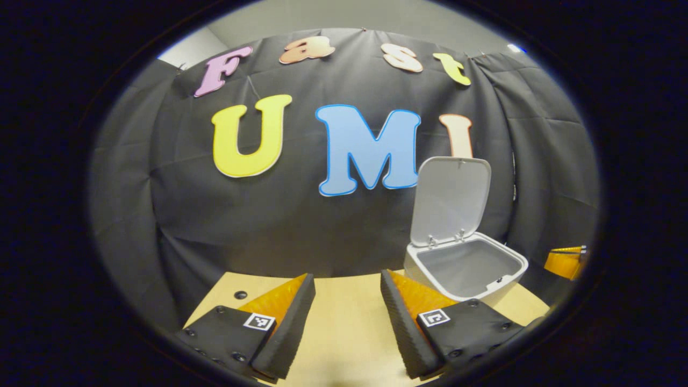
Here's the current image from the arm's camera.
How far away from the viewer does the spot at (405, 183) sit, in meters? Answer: The depth is 0.563 meters.
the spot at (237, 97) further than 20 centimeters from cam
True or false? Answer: true
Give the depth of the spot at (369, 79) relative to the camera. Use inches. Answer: The depth is 19.5 inches.
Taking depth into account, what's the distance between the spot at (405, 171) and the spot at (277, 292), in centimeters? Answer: Close to 55.4 centimeters.
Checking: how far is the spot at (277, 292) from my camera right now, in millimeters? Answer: The depth is 105 millimeters.
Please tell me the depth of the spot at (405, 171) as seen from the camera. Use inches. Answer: 21.9 inches from the camera.
